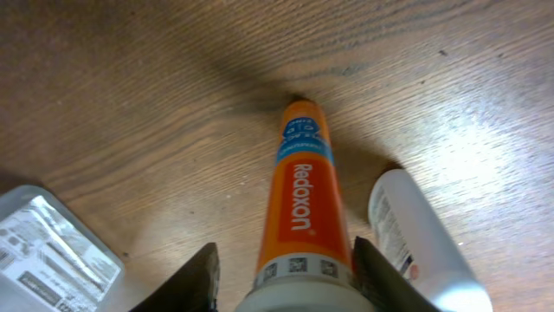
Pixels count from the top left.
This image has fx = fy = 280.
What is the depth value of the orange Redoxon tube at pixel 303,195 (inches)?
3.6 inches.
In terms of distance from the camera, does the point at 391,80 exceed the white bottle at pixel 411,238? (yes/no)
Yes.
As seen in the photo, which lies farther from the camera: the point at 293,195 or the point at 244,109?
The point at 244,109.
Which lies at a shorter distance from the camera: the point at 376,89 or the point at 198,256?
The point at 198,256.
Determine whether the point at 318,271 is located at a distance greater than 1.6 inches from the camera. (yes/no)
Yes.
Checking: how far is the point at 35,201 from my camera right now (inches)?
8.2 inches.
